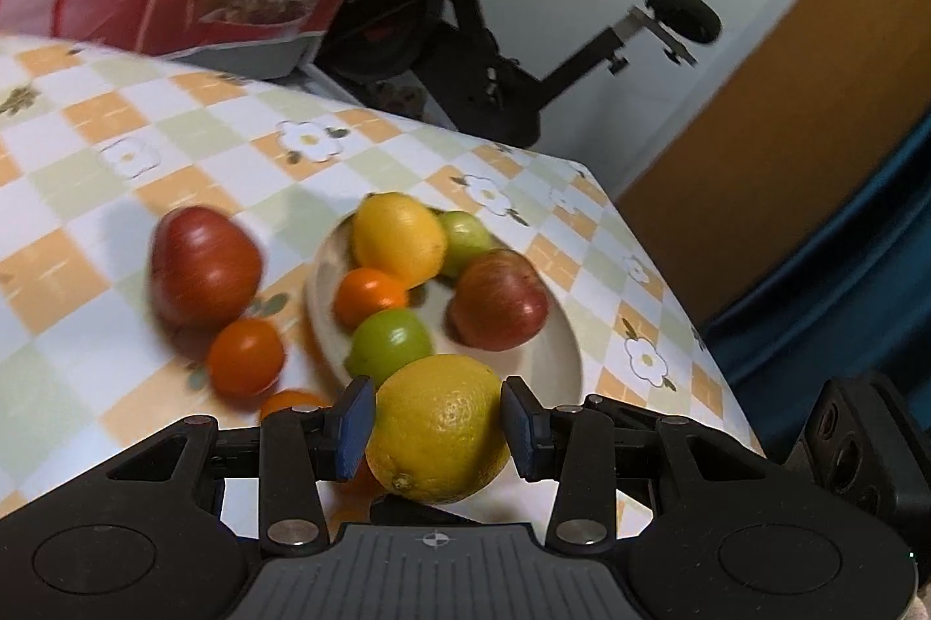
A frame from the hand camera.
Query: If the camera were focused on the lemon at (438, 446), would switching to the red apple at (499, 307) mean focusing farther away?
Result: yes
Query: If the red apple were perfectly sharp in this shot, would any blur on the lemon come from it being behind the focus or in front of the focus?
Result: in front of the focus
